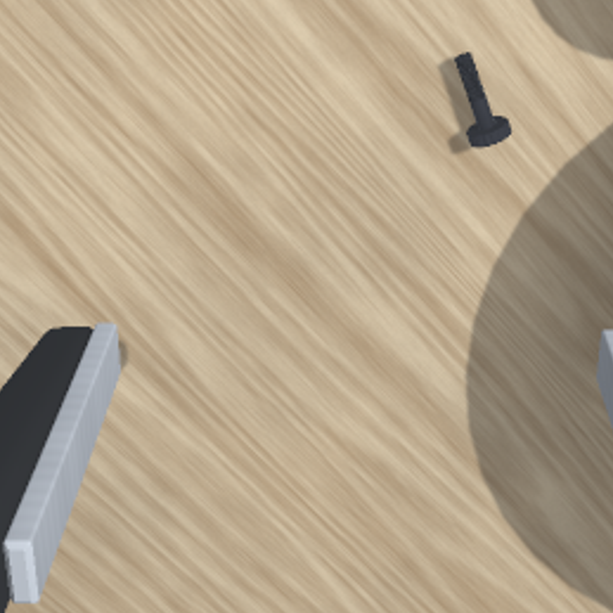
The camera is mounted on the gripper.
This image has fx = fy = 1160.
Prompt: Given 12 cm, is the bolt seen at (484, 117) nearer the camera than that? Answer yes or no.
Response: no

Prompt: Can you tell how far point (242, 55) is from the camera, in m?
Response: 0.248 m

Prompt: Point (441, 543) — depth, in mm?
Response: 310 mm

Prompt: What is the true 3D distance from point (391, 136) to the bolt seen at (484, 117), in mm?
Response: 22 mm

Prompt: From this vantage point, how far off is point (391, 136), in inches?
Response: 10.0 in

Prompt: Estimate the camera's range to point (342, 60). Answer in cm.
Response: 24.7 cm

